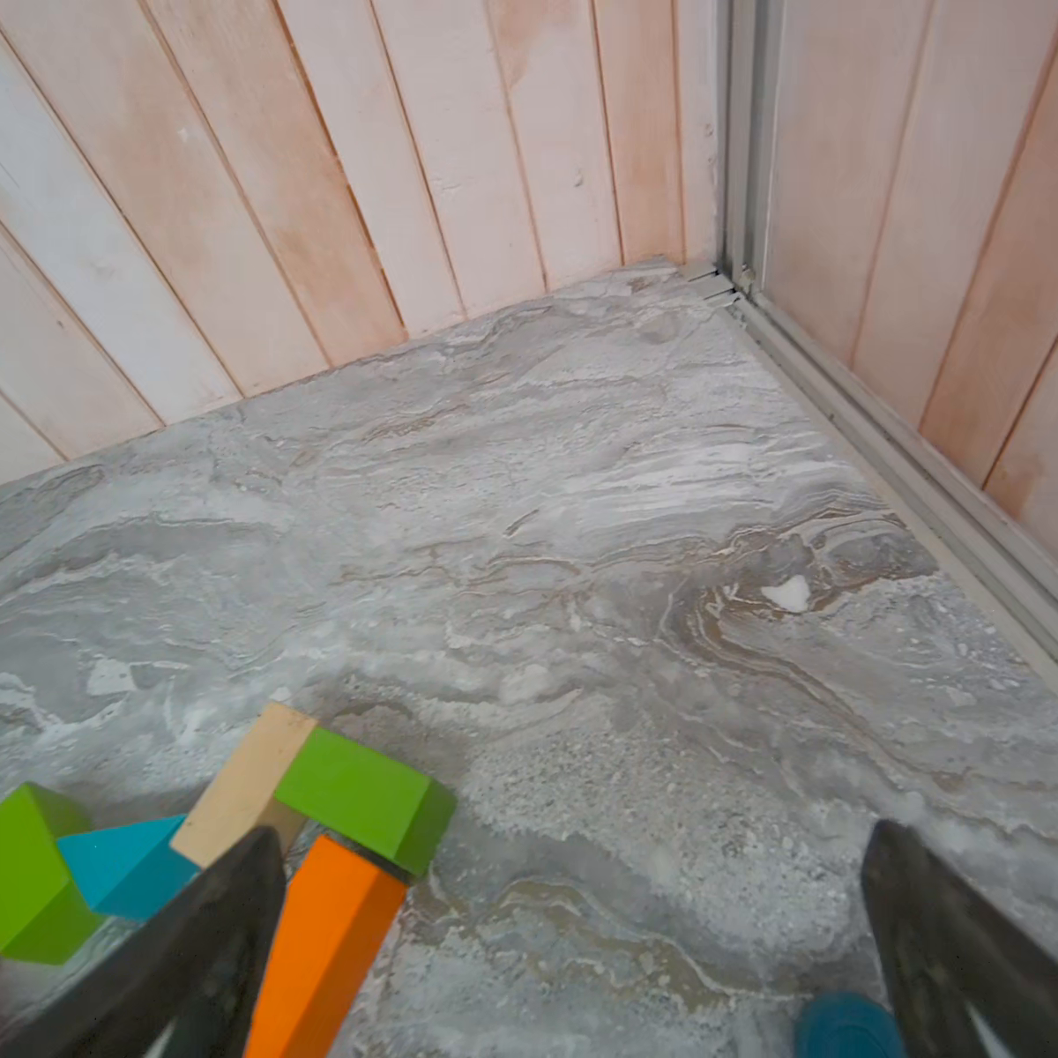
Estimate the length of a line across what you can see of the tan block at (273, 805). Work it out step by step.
Physical span: about 3.9 cm
Edge pixels: (221, 769), (302, 825)
Span in the image = sqrt((302 - 221)^2 + (825 - 769)^2) = 98 px
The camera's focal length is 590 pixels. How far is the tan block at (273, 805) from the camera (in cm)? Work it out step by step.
Depth = focal length * physical span / span in the image = 590 * 3.9 / 98 = 23.5 cm
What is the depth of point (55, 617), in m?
0.36
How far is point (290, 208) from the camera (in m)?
0.40
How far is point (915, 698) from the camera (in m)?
0.24
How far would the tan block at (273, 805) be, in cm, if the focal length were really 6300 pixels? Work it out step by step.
Depth = focal length * physical span / span in the image = 6300 * 3.9 / 98 = 250.7 cm
